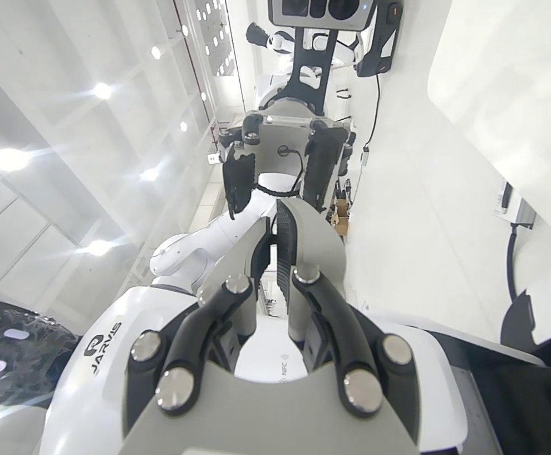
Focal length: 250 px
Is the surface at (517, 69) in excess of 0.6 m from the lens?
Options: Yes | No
No
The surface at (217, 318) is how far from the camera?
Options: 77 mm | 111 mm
77 mm
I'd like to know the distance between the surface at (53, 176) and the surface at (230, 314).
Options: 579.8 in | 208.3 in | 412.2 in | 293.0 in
208.3 in
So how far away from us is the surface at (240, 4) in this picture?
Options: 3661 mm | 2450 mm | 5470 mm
5470 mm
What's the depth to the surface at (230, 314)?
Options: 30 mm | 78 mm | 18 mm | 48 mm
78 mm
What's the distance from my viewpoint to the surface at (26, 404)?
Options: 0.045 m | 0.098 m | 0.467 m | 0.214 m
0.467 m
